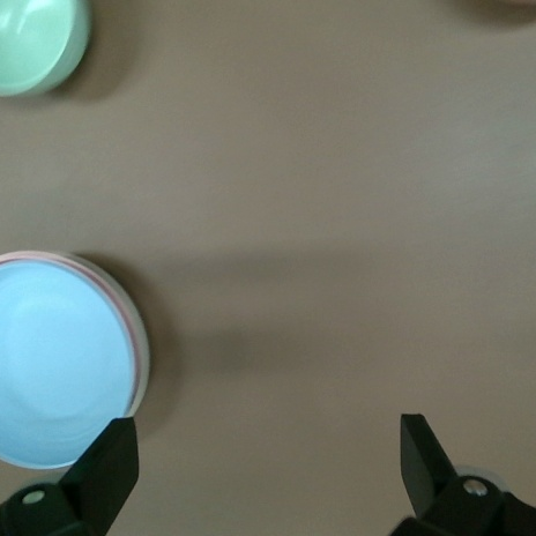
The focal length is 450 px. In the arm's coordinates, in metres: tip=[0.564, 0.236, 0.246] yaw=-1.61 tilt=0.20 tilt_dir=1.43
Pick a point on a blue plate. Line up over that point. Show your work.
Blue plate: at (37, 363)
Going straight down, the gripper lands at: (338, 300)
Offset right in the picture ≈ -0.291 m
Offset up in the picture ≈ -0.062 m
Picture right, in the arm's axes = (cos(yaw), sin(yaw)) = (cos(-1.61), sin(-1.61)) = (-0.039, -0.999)
Picture up, in the arm's axes = (-sin(yaw), cos(yaw)) = (0.999, -0.039)
Move = offset right × picture right + offset up × picture up = -0.291 × (-0.039, -0.999) + (-0.062) × (0.999, -0.039) = (-0.051, 0.293) m
Goal = tip + move = (0.564, 0.236) + (-0.051, 0.293) = (0.513, 0.529) m
Length of the move = √((-0.051)² + 0.293²) = 0.297 m
Lined up to begin with (within 0.02 m)? 0.297 ≥ 0.02, so no
